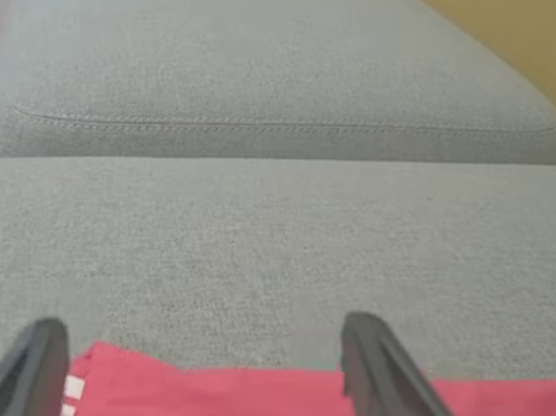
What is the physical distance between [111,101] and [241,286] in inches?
12.70

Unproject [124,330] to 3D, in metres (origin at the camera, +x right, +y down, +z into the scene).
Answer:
(-0.061, 0.048, 0.268)

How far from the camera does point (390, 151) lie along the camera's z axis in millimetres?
624

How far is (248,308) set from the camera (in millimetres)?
290

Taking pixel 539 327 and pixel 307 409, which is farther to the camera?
pixel 539 327

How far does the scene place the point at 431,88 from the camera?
0.67 m

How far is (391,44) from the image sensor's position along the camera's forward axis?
73.5cm

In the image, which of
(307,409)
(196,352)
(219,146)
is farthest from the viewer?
(219,146)

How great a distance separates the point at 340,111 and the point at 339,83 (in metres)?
0.04

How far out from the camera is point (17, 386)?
0.09 m

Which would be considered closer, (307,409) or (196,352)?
(307,409)

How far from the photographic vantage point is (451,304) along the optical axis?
31.1 centimetres

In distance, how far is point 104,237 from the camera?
328mm

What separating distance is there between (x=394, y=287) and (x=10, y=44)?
1.717 feet

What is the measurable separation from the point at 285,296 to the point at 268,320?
0.068 feet

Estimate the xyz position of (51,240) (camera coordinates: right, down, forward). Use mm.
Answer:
(-107, 15, 320)

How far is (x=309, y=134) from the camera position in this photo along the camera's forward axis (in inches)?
23.92

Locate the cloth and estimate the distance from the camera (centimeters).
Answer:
(208, 412), 21.8 centimeters
